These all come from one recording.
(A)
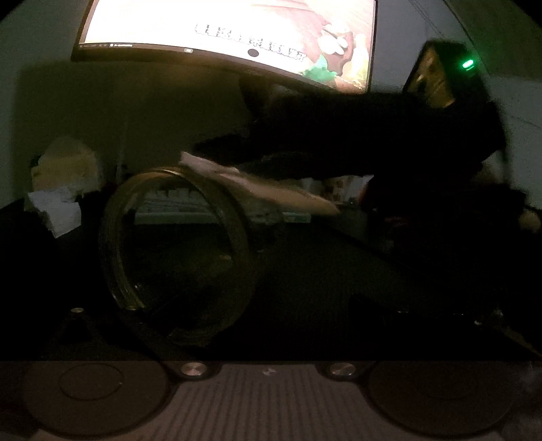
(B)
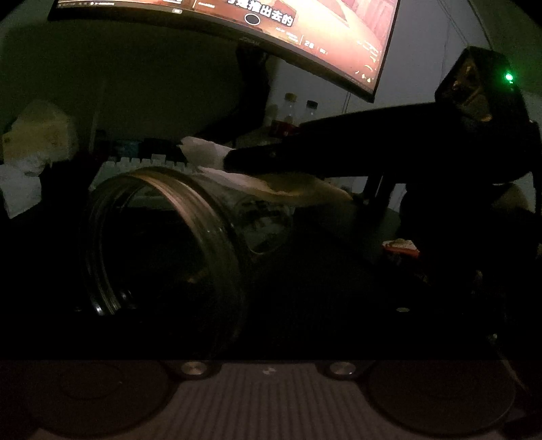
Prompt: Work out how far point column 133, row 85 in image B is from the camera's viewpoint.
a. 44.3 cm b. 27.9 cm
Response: a

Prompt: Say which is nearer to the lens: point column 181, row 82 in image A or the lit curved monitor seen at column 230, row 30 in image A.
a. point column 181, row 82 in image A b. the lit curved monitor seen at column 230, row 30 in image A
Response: b

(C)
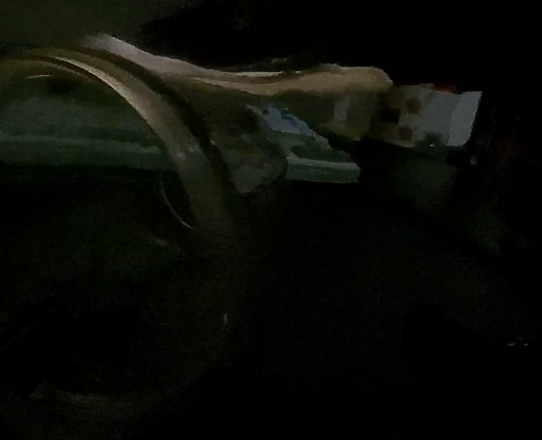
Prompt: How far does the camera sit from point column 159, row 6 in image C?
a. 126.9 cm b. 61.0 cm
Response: b

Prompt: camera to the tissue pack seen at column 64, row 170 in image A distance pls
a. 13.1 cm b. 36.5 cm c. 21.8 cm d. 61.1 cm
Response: b

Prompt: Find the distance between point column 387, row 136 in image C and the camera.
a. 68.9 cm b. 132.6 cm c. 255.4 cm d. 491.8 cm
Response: a

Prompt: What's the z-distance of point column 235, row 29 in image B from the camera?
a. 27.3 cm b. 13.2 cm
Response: a

